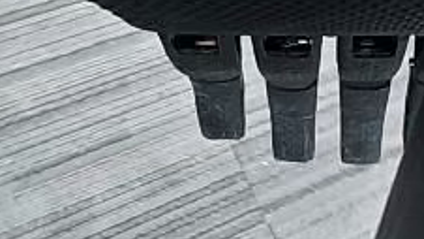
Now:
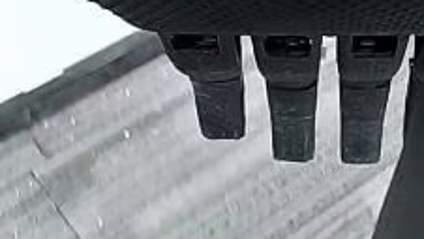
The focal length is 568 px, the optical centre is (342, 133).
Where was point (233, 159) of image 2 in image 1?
out of view
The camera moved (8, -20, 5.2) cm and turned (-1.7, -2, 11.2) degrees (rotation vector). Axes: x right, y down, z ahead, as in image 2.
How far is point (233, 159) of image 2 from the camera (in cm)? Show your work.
Match in image 1: out of view, so can't triangulate
Depth ~ 58.1 cm
